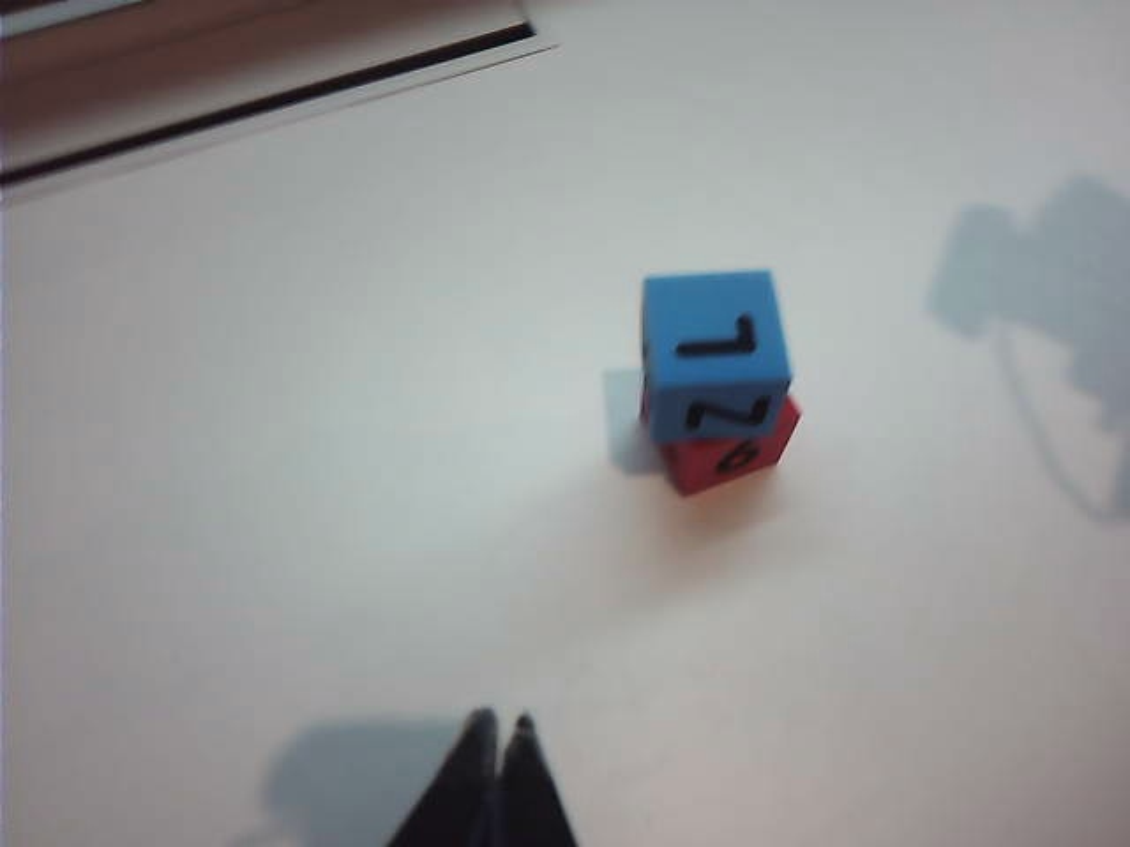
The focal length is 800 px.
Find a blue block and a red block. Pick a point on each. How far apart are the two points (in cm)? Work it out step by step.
Blue block: pixel (715, 357), depth ~ 29.4 cm
Red block: pixel (708, 463), depth ~ 34.8 cm
Gap across the image ~ 4.2 cm
Depth gap = 34.8 - 29.4 = 5.4 cm
Straight-line distance = sqrt(gap across the image**2 + depth gap**2) = sqrt(4.2**2 + 5.4**2) = 6.8 cm
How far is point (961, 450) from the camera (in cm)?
38.5
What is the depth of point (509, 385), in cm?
40.8
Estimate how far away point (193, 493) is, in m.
0.39
